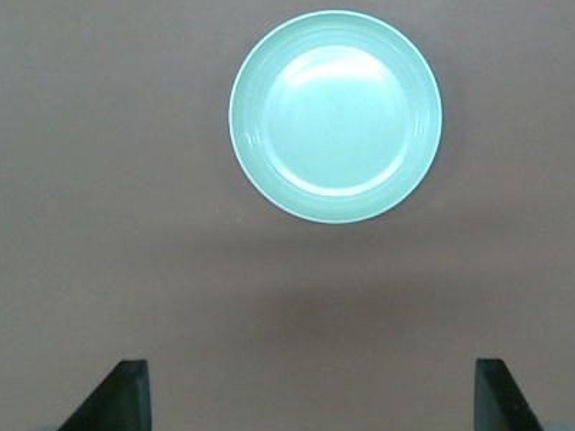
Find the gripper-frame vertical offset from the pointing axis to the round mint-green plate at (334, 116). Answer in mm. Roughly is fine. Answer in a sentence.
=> In the tool frame, the up-or-down offset from the tool line to the round mint-green plate is 73 millimetres up.
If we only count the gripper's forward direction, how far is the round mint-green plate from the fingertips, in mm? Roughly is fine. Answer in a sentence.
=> Measured along the approach axis, the fingertips are short of the round mint-green plate by 375 millimetres.
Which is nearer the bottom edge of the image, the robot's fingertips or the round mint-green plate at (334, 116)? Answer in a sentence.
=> The robot's fingertips are nearer the bottom of the image than the round mint-green plate at (334, 116).
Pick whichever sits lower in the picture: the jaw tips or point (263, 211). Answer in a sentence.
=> In the picture, the jaw tips appear lower than point (263, 211).
